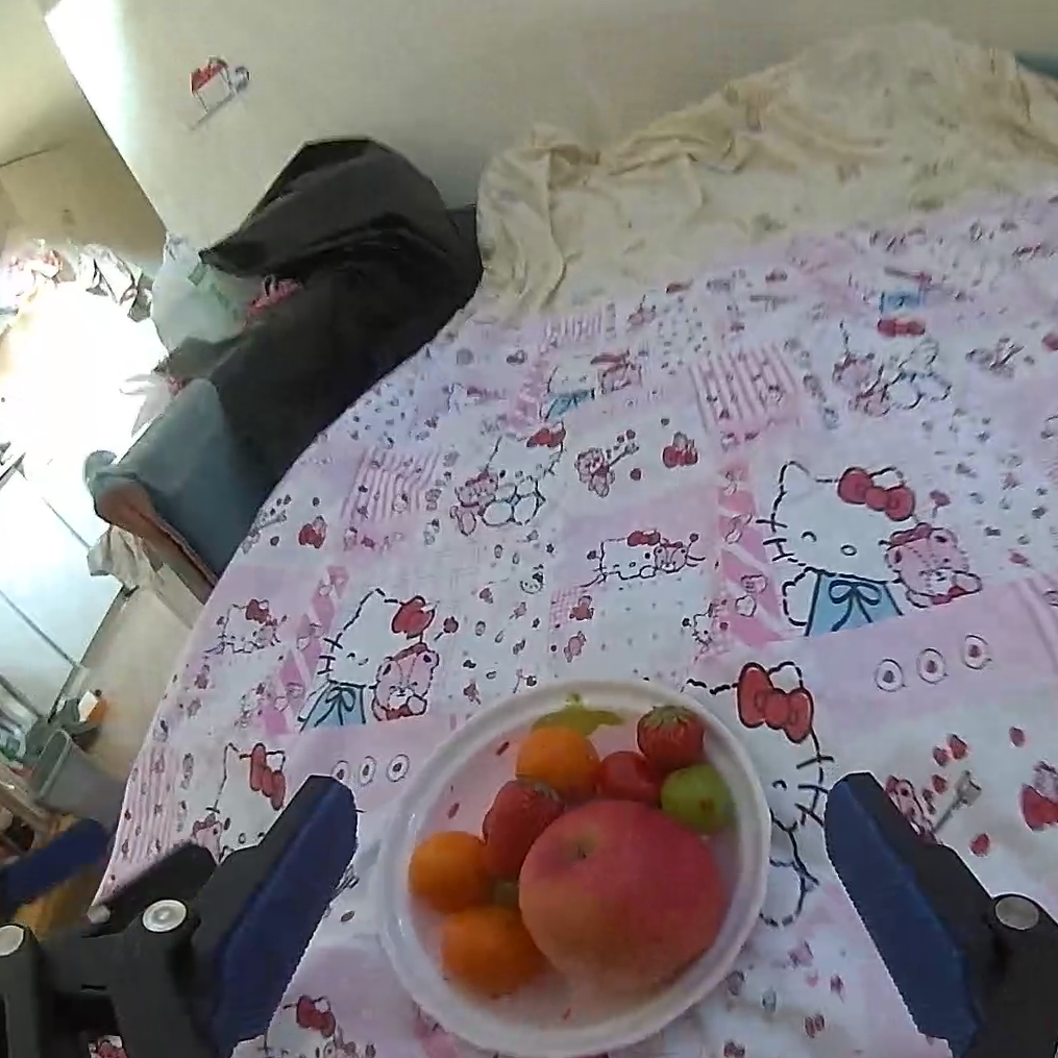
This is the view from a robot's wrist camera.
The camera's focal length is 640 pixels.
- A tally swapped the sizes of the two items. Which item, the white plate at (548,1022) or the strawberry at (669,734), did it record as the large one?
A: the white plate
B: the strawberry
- B
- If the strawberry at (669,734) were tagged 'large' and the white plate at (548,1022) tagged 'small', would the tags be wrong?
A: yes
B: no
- A
